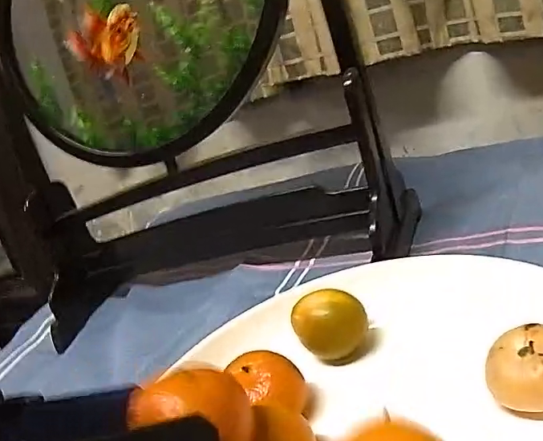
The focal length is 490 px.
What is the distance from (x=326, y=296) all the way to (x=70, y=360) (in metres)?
0.275

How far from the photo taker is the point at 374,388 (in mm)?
231

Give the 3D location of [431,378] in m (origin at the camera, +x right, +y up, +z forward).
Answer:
(0.077, -0.076, 0.220)

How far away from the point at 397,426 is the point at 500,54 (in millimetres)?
900

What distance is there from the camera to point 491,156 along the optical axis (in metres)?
0.451

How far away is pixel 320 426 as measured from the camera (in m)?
0.222

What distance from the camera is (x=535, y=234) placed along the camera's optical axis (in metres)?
0.293

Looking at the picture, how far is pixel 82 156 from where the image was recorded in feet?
1.448

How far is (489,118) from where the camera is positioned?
35.14 inches

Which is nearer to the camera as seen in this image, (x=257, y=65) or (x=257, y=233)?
(x=257, y=65)

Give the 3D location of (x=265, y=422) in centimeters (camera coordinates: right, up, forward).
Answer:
(-0.4, -7.9, 18.5)

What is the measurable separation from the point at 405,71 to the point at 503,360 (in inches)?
33.27

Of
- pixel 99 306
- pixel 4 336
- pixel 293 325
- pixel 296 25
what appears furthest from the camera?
pixel 4 336

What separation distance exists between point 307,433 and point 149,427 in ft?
0.267

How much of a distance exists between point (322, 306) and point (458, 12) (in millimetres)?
776

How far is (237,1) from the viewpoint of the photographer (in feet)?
1.106

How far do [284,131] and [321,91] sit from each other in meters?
0.134

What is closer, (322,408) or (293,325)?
(322,408)

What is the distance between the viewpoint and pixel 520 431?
168mm

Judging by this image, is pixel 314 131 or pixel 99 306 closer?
pixel 314 131

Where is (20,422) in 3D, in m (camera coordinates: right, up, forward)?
(-0.098, -0.066, 0.157)

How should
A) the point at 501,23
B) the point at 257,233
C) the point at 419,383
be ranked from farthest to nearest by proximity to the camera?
the point at 501,23 → the point at 257,233 → the point at 419,383

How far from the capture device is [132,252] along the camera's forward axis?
0.474 metres
